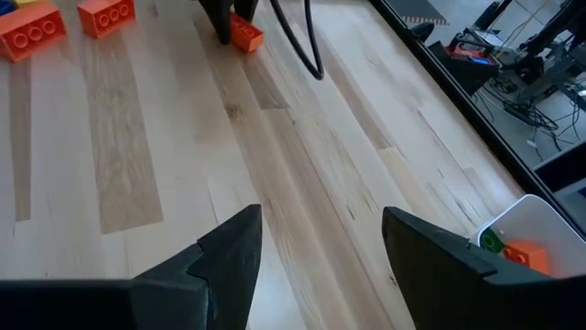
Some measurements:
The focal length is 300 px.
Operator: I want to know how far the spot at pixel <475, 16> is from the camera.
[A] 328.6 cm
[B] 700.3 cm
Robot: A
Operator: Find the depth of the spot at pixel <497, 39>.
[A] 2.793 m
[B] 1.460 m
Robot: A
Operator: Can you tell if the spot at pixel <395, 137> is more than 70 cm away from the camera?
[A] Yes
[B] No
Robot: B
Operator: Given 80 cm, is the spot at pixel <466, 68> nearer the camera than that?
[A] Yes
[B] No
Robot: B
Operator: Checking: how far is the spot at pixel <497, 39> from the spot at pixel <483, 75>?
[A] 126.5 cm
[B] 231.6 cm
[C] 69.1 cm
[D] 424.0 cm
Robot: A
